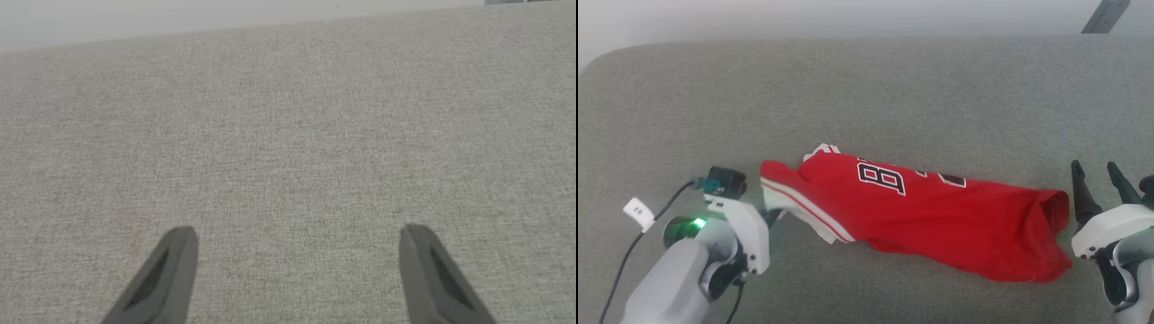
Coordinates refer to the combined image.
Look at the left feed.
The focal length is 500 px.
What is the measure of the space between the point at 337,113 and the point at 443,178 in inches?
2.63

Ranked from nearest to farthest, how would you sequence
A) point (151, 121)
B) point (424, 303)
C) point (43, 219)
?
1. point (424, 303)
2. point (43, 219)
3. point (151, 121)

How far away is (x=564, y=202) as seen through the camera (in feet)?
0.701

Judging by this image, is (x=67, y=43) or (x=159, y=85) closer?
(x=159, y=85)

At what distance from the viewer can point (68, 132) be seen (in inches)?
10.52

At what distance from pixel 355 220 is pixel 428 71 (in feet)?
0.405

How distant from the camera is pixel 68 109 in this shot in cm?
28.5

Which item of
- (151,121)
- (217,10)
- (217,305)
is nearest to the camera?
(217,305)

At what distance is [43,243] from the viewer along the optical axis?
0.700 ft

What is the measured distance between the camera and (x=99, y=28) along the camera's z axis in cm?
52.6

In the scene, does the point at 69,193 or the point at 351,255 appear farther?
the point at 69,193

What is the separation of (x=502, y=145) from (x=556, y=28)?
0.137m

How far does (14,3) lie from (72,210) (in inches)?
14.83

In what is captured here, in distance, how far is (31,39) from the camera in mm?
528

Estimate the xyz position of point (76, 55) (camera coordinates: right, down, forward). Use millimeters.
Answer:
(-150, -76, 351)

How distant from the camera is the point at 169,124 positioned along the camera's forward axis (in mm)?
268

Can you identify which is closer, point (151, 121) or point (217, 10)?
point (151, 121)

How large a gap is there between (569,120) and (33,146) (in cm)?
27.5

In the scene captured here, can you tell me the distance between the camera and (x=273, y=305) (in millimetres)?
186

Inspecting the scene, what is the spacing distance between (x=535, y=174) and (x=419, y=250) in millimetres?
157

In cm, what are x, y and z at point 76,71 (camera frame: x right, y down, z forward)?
(-13.9, -5.9, 32.6)

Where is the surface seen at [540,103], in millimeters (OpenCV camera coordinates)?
(132, -31, 263)

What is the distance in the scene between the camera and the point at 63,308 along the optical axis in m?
0.192
